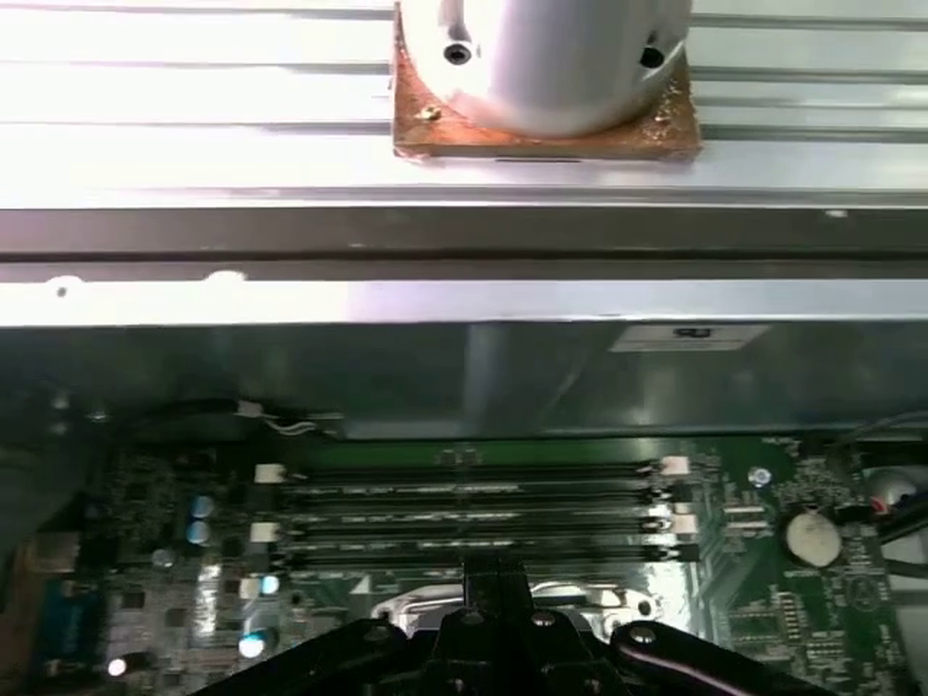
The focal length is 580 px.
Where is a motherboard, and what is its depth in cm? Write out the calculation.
Location: (226, 554)
Edges: (79, 566), (883, 566)
Size in pixels = 883 - 79 = 804 px
Real size ≈ 29.2 cm
Distance = focal length * real size / size in pixels = 580 * 29.2 / 804 = 21.1 cm
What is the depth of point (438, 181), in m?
0.287
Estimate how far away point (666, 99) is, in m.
0.298
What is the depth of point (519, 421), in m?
0.203
